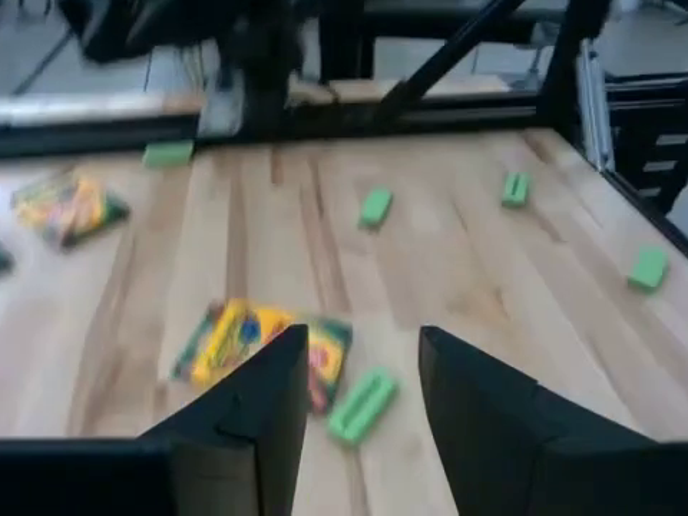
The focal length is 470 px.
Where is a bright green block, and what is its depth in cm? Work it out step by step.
Position in the image: (166, 155)
Edges: (144, 154), (191, 154)
Apparent size = 191 - 144 = 47 px
Physical size ~ 5.4 cm
Depth = focal length * physical size / apparent size = 470 * 5.4 / 47 = 54.0 cm
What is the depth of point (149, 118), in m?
0.584
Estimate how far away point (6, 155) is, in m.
0.535
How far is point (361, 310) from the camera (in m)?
0.366
